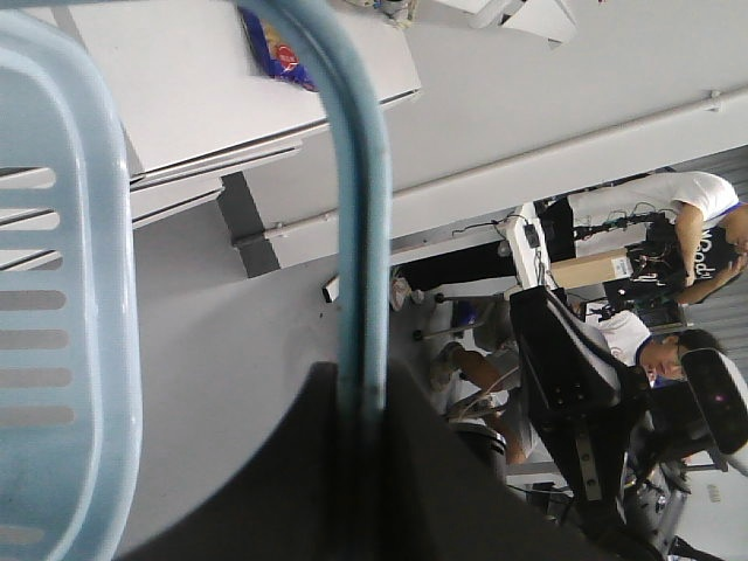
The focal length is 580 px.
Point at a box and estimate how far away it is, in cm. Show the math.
Location: (601, 268)
Opposite edges: (588, 256), (594, 283)
Span in pixels = √((594 − 588)² + (283 − 256)²) = 28 px
Real span ≈ 10.5 cm
Depth = focal length × real span ÷ span in pixels = 580 × 10.5 ÷ 28 = 217.5 cm
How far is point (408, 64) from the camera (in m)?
1.195
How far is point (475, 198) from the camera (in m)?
1.375
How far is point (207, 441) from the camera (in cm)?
142.3
